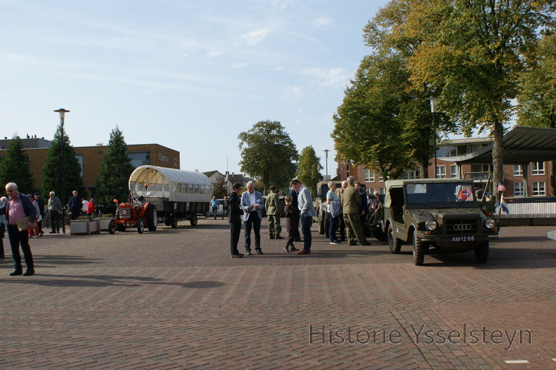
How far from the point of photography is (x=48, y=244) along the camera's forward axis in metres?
16.2

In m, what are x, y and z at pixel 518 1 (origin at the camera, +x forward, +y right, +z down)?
(24.47, 11.89, -9.08)

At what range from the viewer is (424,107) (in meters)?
37.4

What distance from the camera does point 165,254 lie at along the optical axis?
12.7 meters

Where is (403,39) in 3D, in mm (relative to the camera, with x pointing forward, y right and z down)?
(36125, 9145, -10564)

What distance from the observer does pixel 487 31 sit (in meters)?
25.0

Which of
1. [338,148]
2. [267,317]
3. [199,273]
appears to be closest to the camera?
[267,317]

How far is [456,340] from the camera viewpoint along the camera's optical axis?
4.84 metres

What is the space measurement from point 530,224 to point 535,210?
0.70 meters

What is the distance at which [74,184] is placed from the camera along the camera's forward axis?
163 ft

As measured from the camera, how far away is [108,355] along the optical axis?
453 cm

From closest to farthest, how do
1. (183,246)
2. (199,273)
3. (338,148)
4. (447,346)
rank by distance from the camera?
1. (447,346)
2. (199,273)
3. (183,246)
4. (338,148)

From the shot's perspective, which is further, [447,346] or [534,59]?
[534,59]

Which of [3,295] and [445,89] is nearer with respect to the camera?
[3,295]

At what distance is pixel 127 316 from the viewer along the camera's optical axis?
6059 mm

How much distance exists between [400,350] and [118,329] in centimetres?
301

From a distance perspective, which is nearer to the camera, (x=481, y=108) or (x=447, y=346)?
(x=447, y=346)

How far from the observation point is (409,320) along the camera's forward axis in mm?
5590

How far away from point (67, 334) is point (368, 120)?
36539 mm

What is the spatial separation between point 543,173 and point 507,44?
4775 centimetres

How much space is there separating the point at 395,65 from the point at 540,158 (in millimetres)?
12850

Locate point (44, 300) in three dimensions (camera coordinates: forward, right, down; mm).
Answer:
(7117, -3349, 1652)

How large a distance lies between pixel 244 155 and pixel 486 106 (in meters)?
55.5
